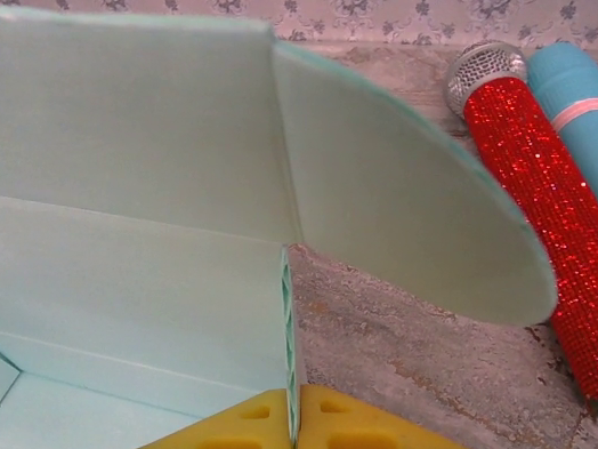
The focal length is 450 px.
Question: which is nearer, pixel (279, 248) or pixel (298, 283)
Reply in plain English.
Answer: Pixel (279, 248) is nearer the lens.

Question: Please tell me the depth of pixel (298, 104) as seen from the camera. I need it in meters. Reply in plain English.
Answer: About 0.061 m from the camera.

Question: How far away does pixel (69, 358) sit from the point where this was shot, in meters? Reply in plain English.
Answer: Close to 0.176 m.

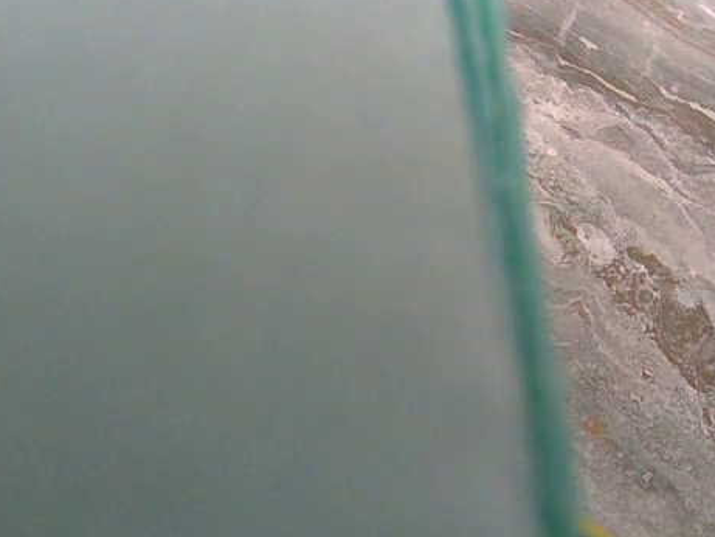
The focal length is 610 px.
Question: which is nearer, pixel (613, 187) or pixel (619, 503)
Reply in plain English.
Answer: Pixel (619, 503) is nearer the lens.

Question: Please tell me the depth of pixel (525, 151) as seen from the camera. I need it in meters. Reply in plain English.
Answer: About 0.231 m from the camera.

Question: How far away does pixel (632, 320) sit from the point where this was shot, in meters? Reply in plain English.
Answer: Close to 0.223 m.

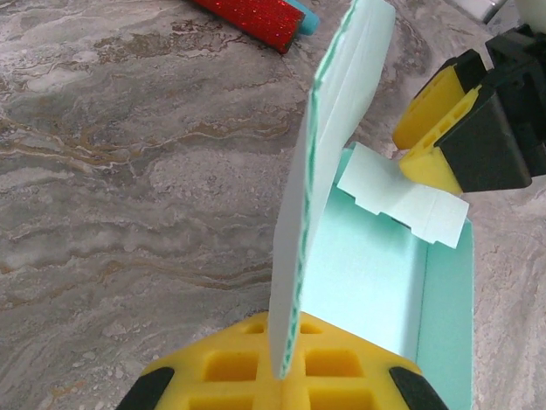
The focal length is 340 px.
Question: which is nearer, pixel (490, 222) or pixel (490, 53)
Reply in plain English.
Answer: Pixel (490, 53) is nearer the lens.

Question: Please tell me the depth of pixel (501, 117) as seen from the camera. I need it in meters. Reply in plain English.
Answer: About 0.172 m from the camera.

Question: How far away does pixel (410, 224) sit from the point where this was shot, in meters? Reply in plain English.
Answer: Close to 0.237 m.

